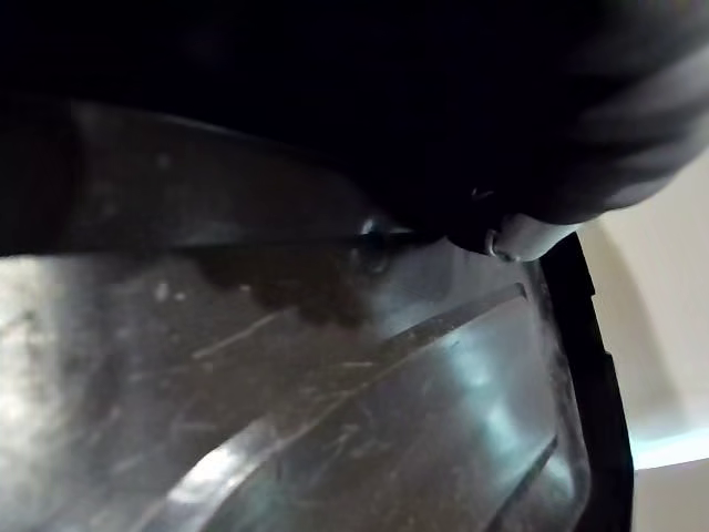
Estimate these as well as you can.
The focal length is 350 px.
Report the point-to-point distance between the surface at [393, 420] and the surface at [510, 439]. about 0.062m
Report the point-to-point distance between the surface at [305, 398] and the surface at [336, 349]. about 0.013m
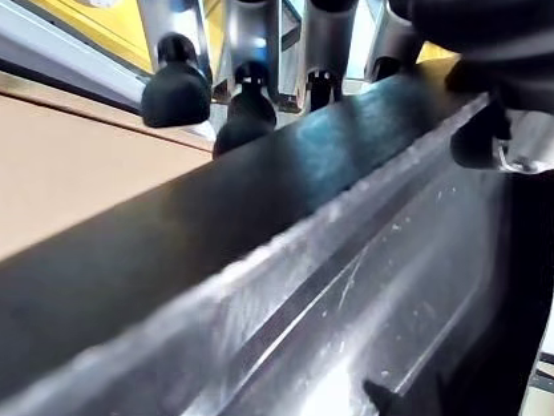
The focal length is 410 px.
Report the point-to-point distance between the surface at [133, 137] and the surface at [461, 259]. about 0.237m
Report the point-to-point distance between the surface at [447, 108] and the surface at [278, 415]. about 0.105m
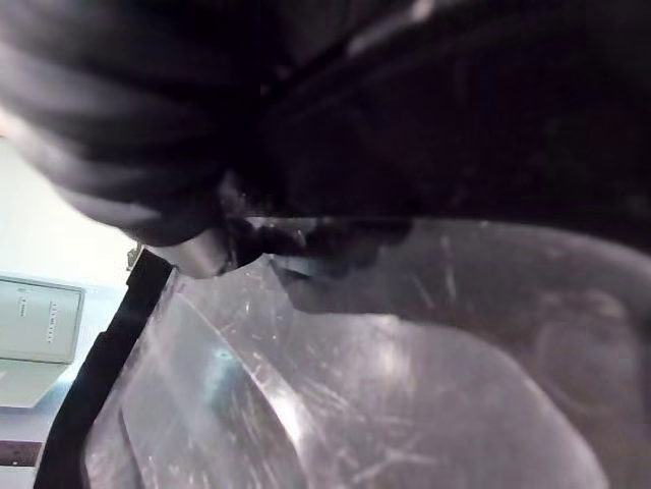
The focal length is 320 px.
Report the point-to-point distance between the surface at [476, 172] and the surface at [583, 349]. about 0.045m
Report the point-to-point distance between the surface at [516, 100] and the surface at [539, 456]. about 0.076m
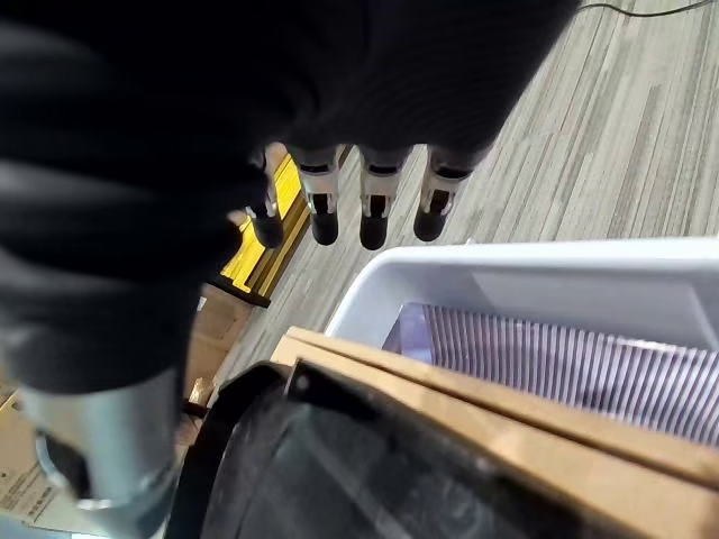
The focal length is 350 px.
Report the point-to-point distance between the surface at [490, 60] and the surface at [663, 110]. about 0.969m
Report the point-to-point distance between the surface at [173, 361] and the surface at [555, 133]. about 1.073m
